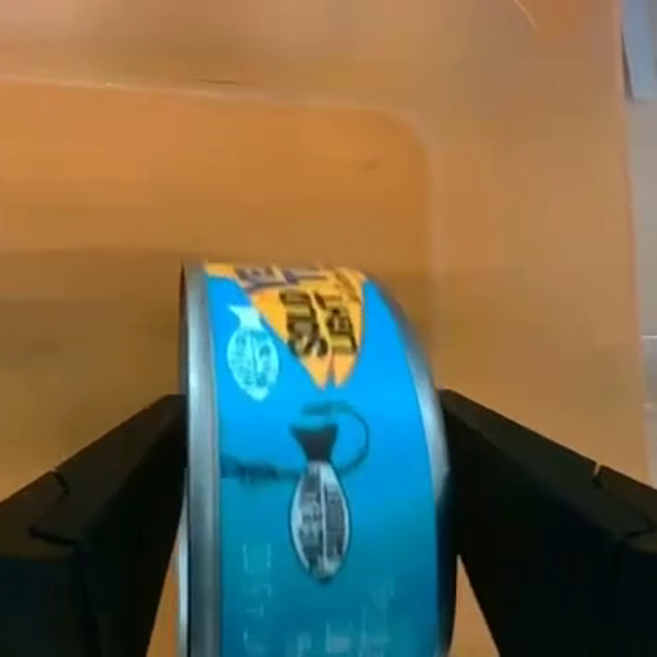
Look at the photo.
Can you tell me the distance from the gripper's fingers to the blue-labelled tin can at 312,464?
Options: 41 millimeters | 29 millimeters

29 millimeters

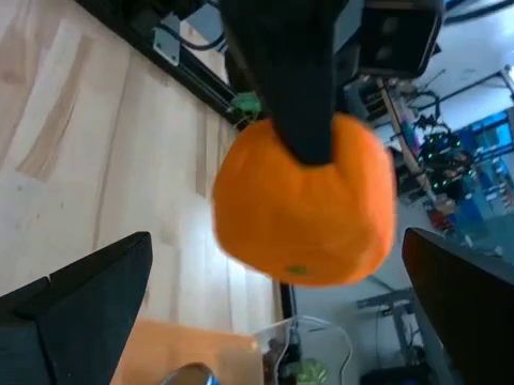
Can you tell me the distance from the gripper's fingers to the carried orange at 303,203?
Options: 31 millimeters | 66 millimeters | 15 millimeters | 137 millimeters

15 millimeters

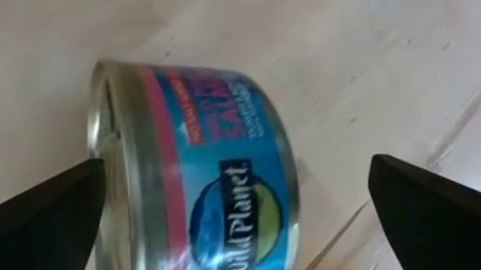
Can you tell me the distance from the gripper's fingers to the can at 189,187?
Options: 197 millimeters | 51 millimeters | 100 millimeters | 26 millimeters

26 millimeters

